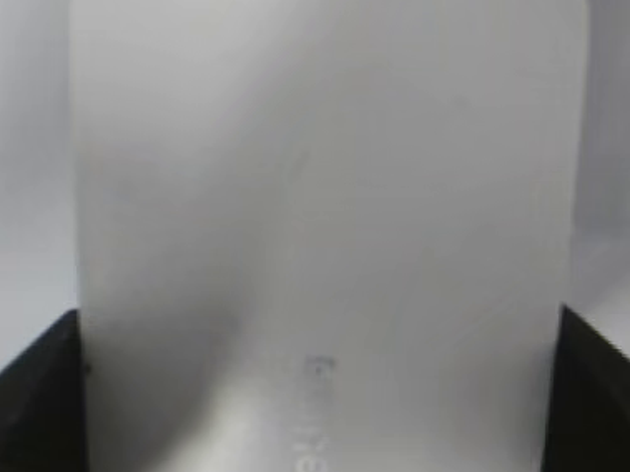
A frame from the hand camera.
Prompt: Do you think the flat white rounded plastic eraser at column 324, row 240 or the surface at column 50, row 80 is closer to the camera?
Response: flat white rounded plastic eraser at column 324, row 240

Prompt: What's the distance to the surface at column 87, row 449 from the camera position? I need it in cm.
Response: 10.6

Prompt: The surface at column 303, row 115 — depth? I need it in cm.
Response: 9.7

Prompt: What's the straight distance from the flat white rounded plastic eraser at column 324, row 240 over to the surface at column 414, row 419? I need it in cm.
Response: 2.6

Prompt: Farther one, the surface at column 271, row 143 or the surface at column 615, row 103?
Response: surface at column 615, row 103

